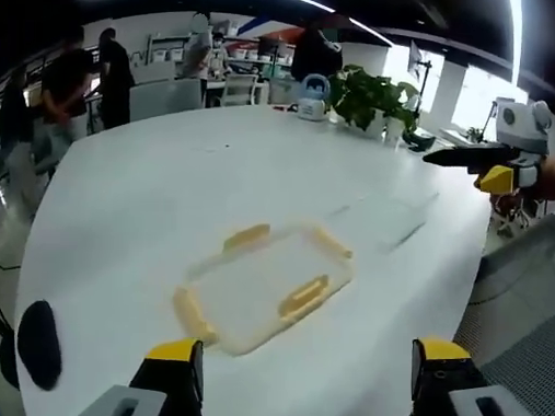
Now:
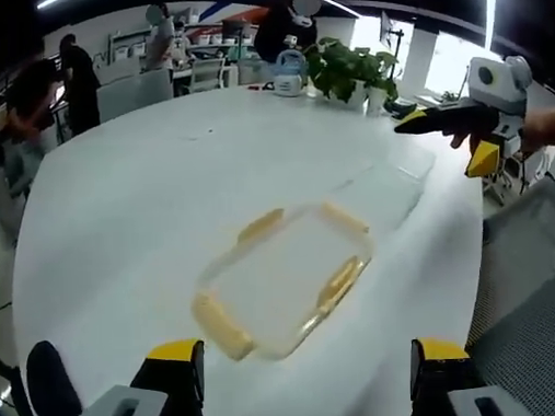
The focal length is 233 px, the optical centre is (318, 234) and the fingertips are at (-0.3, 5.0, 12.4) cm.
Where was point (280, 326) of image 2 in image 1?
[247, 327]
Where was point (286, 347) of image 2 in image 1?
[247, 346]
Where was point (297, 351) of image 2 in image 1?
[257, 351]
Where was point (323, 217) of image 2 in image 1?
[311, 239]
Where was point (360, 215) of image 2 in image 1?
[346, 241]
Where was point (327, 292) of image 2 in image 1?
[289, 304]
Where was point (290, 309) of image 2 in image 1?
[259, 314]
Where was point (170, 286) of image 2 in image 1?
[159, 277]
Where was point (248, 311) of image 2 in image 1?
[220, 308]
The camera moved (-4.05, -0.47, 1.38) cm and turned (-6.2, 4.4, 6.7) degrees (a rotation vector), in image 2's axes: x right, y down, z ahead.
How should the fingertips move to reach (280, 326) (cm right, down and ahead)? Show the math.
Match in image 1: (247, 327)
Lens distortion: too large to triangulate
Depth ≈ 18.0 cm
Right of the camera ≈ -3.1 cm
Down from the camera ≈ 7.7 cm
From the fingertips = (right, down, depth) - fingertips = (-3.1, 7.7, 18.0) - (-0.3, 5.0, 12.4) = (-2.8, 2.7, 5.6) cm
Would closing now pinch that exact spot? no
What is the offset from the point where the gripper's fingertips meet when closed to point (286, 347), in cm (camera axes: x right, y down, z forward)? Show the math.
Match in image 1: (247, 346)
Lens distortion: too large to triangulate
Depth ≈ 16.7 cm
Right of the camera ≈ -2.5 cm
Down from the camera ≈ 8.9 cm
From the fingertips = (right, down, depth) - fingertips = (-2.5, 8.9, 16.7) - (-0.3, 5.0, 12.4) = (-2.2, 3.9, 4.3) cm
Would closing now pinch that exact spot? no
